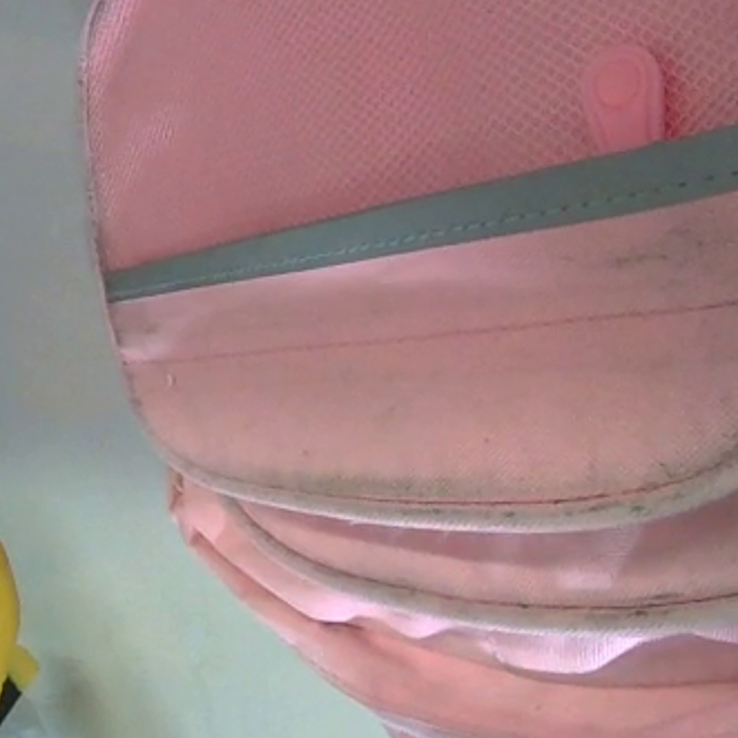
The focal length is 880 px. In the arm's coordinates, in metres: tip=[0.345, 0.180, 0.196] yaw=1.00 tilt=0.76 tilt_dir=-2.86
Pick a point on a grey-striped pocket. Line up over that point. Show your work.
Grey-striped pocket: at (502, 250)
Going straight down, the gripper lands at: (641, 489)
Gap right in the image ≈ -0.027 m
Gap up in the image ≈ 0.038 m
Image right, in the arm's axes = (cos(yaw), sin(yaw)) = (cos(1.00), sin(1.00)) = (0.540, 0.841)
Image up, in the arm's axes = (-sin(yaw), cos(yaw)) = (-0.841, 0.540)
Move = gap right × image right + gap up × image up = -0.027 × (0.540, 0.841) + 0.038 × (-0.841, 0.540) = (-0.047, -0.002) m
Target = tip + move = (0.345, 0.180) + (-0.047, -0.002) = (0.298, 0.178) m
Length of the move = √((-0.047)² + (-0.002)²) = 0.047 m
Already lined up (within 0.02 m)? 0.047 ≥ 0.02, so no
